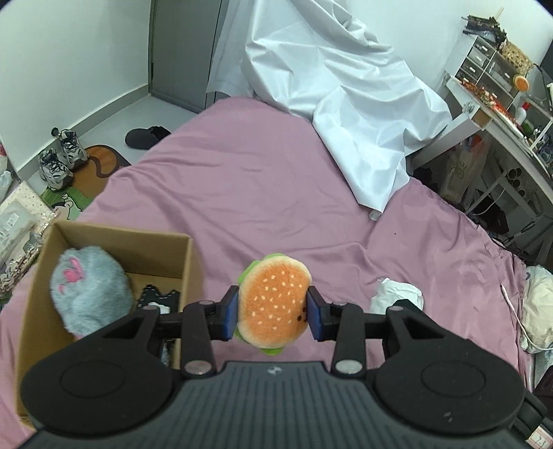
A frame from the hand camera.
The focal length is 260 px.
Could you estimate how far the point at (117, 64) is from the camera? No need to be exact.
~37 inches
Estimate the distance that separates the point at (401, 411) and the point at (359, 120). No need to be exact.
~24 inches
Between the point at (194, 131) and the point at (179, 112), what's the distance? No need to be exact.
~39 inches
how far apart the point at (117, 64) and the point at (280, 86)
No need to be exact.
~42 inches
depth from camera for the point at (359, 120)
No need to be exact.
~22 inches
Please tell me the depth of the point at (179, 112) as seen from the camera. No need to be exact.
~48 inches
